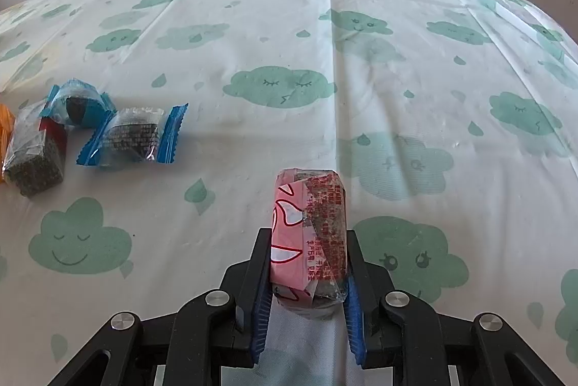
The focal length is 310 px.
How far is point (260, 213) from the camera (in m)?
0.140
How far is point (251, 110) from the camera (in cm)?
18.4
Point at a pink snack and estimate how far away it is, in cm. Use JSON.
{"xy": [307, 266], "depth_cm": 9.3}
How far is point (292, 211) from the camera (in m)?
0.104
